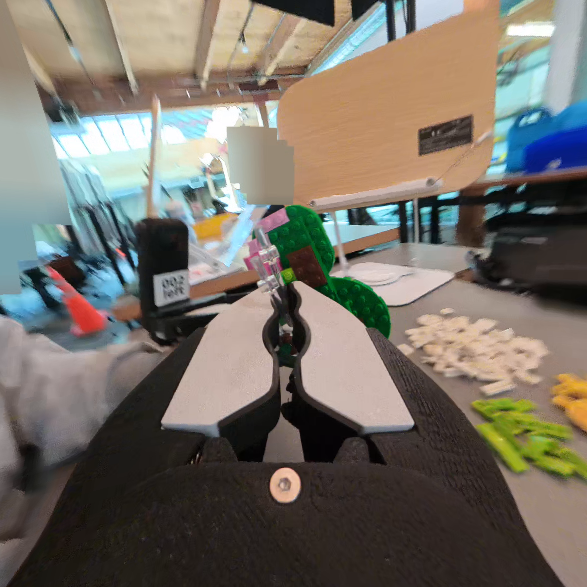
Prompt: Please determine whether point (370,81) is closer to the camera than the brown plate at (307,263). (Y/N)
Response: N

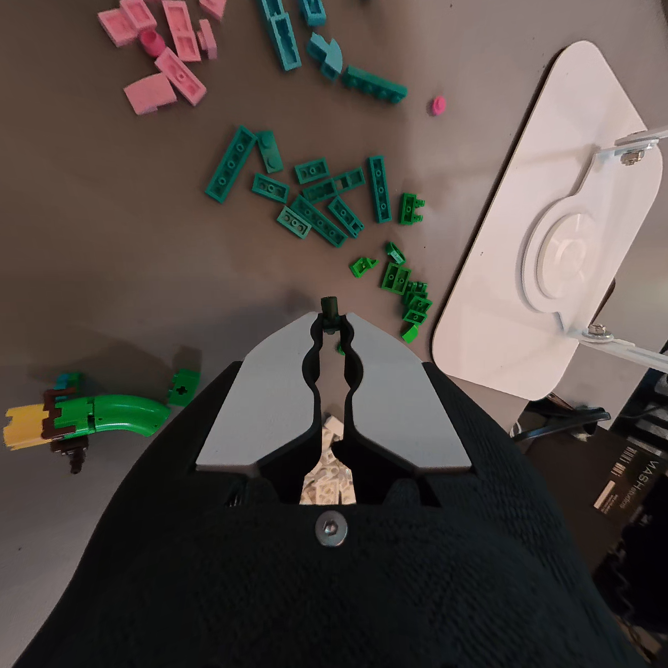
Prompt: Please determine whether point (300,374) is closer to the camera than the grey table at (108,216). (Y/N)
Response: Y

